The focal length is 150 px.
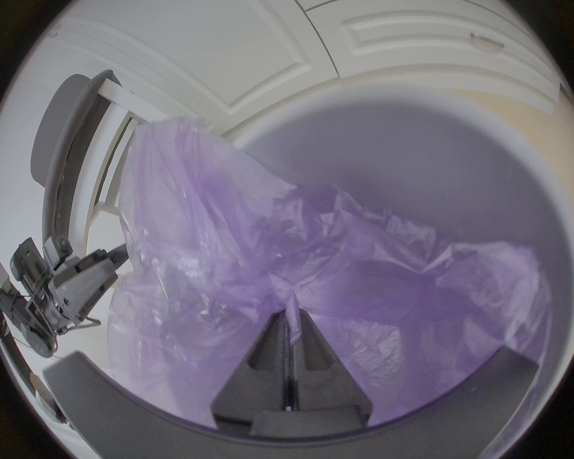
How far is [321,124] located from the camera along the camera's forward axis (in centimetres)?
37.2

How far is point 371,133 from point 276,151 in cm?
27.5

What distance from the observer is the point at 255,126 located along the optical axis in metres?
0.493

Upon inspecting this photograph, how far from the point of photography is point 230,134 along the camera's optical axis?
53.0cm

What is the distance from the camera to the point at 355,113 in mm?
318

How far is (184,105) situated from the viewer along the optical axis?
1.234ft

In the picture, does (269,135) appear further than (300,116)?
Yes

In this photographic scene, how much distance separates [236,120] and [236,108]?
56 millimetres

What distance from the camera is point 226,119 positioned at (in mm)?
454

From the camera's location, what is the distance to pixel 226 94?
1.160ft

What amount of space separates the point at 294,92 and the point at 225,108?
229 mm

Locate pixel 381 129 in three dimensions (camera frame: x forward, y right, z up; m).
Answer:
(0.259, 0.200, 0.211)

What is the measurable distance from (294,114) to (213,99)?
0.264 metres

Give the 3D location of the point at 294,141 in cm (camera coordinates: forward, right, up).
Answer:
(40.6, 2.1, 25.1)

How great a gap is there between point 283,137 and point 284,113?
3.26 inches

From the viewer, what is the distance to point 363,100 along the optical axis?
0.315 meters

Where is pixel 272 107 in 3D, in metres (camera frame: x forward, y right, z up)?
(0.403, -0.045, 0.380)

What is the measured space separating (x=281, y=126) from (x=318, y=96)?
6.48 inches

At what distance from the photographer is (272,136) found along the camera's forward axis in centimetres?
47.8
